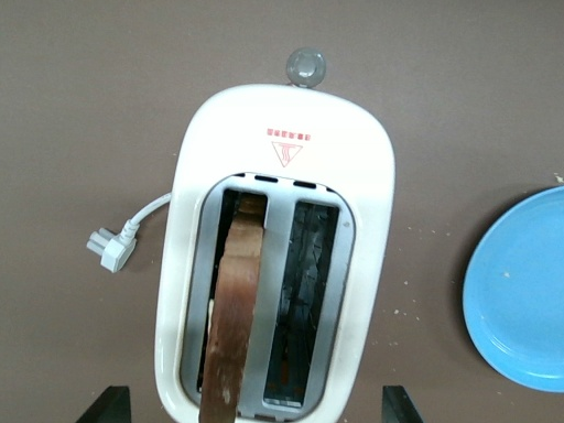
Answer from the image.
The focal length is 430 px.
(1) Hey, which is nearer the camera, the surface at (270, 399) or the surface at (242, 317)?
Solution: The surface at (242, 317)
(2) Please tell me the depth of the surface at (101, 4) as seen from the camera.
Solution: ~38.3 centimeters
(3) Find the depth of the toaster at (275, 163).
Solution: ~23.7 centimeters
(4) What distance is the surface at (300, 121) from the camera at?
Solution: ~23.4 centimeters
